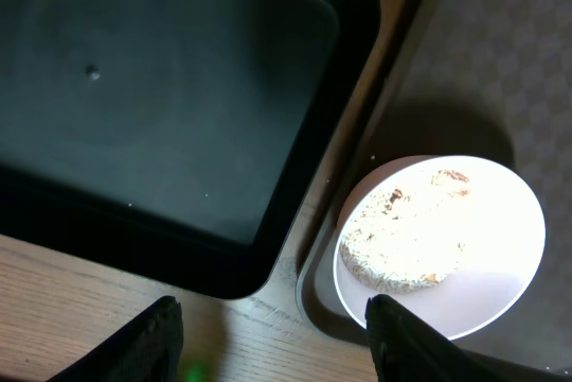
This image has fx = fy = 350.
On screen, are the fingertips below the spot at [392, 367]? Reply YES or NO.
NO.
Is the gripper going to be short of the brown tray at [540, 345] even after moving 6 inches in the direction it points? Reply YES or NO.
NO
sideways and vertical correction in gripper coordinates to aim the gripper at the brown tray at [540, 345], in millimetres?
To center the brown tray at [540, 345] on the tool axis, the gripper moves 222 millimetres to the right and 164 millimetres down.
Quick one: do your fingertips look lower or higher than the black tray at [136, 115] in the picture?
The fingertips are lower in the picture.
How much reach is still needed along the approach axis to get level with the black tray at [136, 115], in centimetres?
The black tray at [136, 115] is 13.5 centimetres ahead.
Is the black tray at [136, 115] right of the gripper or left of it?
I'd say left.
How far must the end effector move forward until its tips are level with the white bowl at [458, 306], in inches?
Roughly 3.5 inches ahead of the tips.
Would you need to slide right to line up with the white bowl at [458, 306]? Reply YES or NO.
YES
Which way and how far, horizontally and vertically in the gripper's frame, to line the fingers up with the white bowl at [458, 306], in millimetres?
Move 116 millimetres to the right and 84 millimetres down.
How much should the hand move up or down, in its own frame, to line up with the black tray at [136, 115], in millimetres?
The gripper's vertical error to the black tray at [136, 115], expressed in its own frame, is 23 millimetres up.
